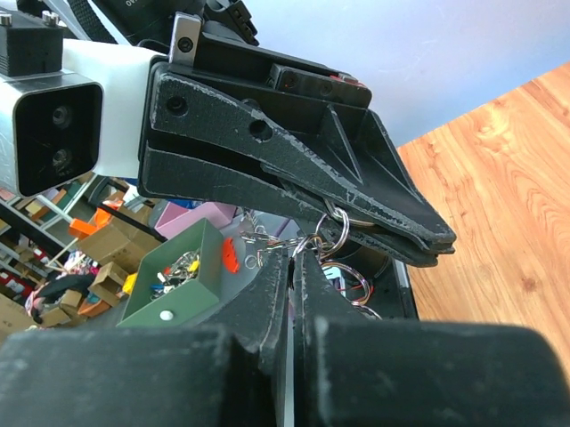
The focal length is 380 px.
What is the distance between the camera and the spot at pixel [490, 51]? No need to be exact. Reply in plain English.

The depth is 24 inches.

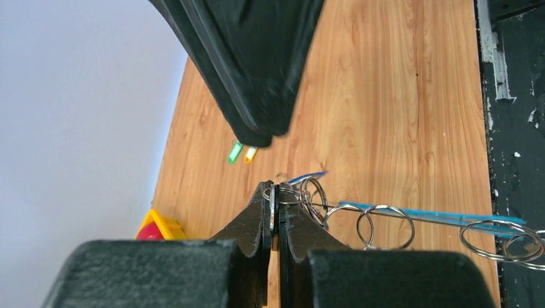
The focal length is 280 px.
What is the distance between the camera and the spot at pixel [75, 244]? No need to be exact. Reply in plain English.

The depth is 24 inches.

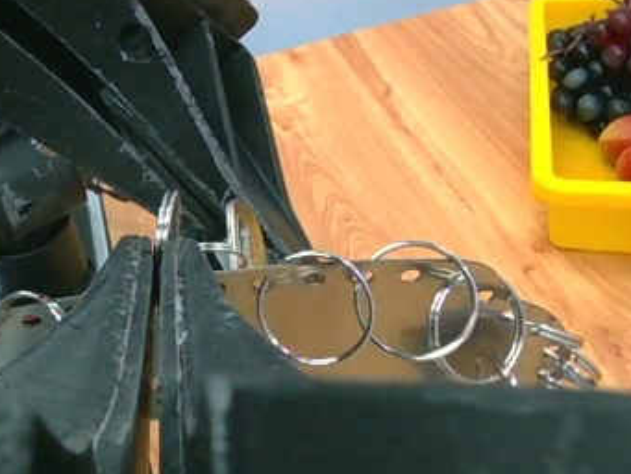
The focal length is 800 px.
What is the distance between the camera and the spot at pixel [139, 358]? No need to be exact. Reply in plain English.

The depth is 4 inches.

